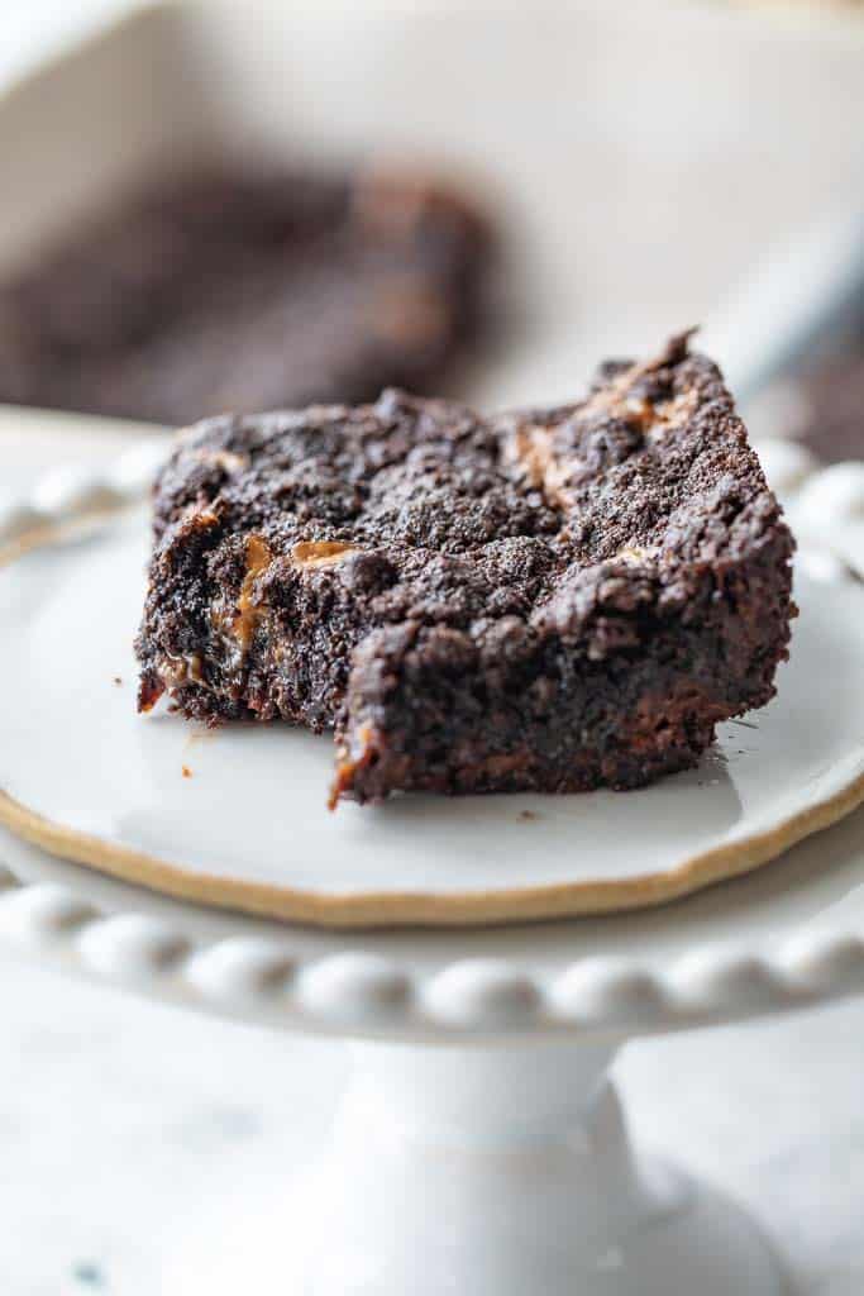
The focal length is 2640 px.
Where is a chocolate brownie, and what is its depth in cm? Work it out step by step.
Pixel: (475, 580)
Edges: (148, 595), (791, 575)
Span in the image = √((791 - 148)² + (595 - 575)²) = 643 px
Physical span ≈ 8.0 cm
Depth = focal length · physical span / span in the image = 2640 · 8.0 / 643 = 32.8 cm
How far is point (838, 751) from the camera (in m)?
0.322
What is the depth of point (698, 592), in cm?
31.4
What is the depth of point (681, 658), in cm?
31.7
